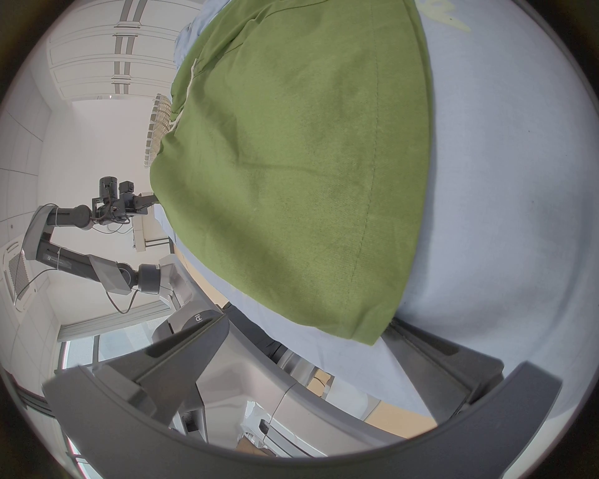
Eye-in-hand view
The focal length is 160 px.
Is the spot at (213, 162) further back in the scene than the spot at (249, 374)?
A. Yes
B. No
B.
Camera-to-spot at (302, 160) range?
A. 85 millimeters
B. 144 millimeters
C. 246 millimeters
A.
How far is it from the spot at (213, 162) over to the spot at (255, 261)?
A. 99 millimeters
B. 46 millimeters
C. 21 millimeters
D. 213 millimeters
A.
